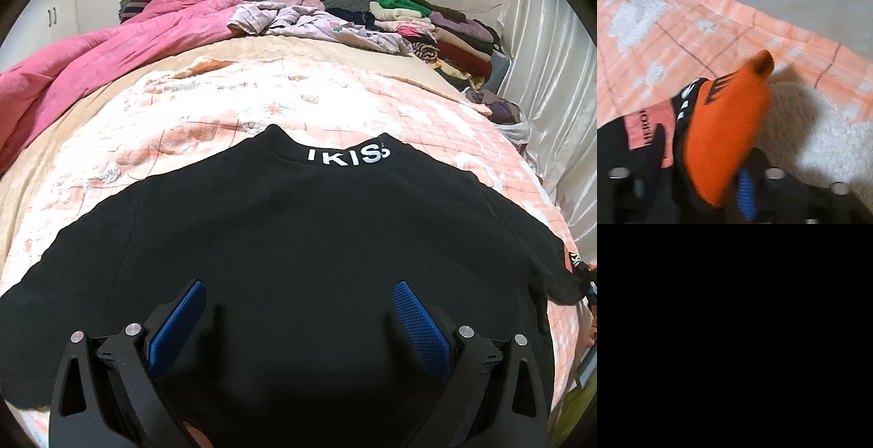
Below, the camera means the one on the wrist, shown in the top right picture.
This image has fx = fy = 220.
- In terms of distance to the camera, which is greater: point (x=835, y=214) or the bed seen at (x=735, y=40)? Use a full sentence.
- Of point (x=835, y=214) and the bed seen at (x=735, y=40), the more remote from the camera is the bed seen at (x=735, y=40).
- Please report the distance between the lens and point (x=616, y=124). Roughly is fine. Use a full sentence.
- From the viewpoint of this photo, point (x=616, y=124) is 15 centimetres away.
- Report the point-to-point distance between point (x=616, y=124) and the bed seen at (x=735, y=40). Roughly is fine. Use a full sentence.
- The real-world distance between point (x=616, y=124) and the bed seen at (x=735, y=40) is approximately 11 centimetres.
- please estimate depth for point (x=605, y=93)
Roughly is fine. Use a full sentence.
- Along the camera's viewing axis, point (x=605, y=93) is 18 centimetres out.
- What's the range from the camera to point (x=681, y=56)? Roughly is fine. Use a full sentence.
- Point (x=681, y=56) lies at roughly 17 centimetres from the camera.
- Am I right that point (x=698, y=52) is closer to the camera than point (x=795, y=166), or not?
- No.
